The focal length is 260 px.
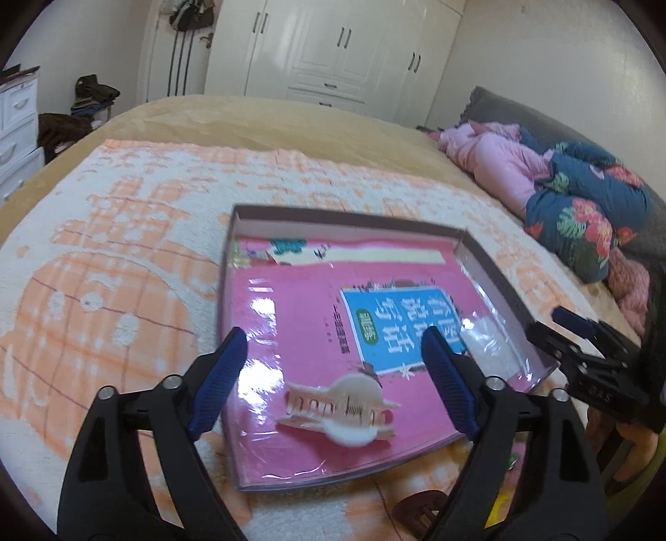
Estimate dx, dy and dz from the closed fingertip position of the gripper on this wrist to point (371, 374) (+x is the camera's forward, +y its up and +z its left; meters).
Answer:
(0.045, -0.046, -0.029)

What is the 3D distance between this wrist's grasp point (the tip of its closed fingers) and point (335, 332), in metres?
0.066

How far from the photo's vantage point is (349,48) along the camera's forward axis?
1787mm

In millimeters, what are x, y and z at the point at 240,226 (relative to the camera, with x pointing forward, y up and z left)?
(238, 38, 90)

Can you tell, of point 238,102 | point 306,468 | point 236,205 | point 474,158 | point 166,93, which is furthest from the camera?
point 166,93

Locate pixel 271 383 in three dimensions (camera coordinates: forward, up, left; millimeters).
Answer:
(151, -77, 40)

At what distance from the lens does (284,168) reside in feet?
1.308

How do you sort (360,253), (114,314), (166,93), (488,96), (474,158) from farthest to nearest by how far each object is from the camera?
(166,93)
(488,96)
(474,158)
(360,253)
(114,314)

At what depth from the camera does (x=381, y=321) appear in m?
0.211

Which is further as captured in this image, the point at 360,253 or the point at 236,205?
the point at 360,253

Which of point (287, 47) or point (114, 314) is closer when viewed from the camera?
point (114, 314)

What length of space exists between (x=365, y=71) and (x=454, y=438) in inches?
108.31

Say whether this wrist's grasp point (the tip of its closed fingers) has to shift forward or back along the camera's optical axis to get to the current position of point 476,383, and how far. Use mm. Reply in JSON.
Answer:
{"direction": "back", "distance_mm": 61}

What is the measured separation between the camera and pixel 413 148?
0.956 m

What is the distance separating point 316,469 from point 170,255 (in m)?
0.208

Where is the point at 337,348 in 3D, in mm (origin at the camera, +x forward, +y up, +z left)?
(185, -62, -4)

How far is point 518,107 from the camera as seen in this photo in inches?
49.34

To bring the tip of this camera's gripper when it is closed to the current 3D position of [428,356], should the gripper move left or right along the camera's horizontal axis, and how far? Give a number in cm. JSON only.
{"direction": "right", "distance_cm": 4.2}

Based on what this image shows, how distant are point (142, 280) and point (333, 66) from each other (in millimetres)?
2567

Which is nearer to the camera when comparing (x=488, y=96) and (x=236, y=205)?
(x=236, y=205)

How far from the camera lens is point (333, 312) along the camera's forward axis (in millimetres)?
208

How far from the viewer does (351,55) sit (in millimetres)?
1841

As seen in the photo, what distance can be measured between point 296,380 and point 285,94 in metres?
2.530

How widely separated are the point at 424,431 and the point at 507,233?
0.522m

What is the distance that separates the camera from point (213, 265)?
8.34 inches

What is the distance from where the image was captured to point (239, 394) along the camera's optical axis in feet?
0.455

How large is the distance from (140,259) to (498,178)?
37.60 inches
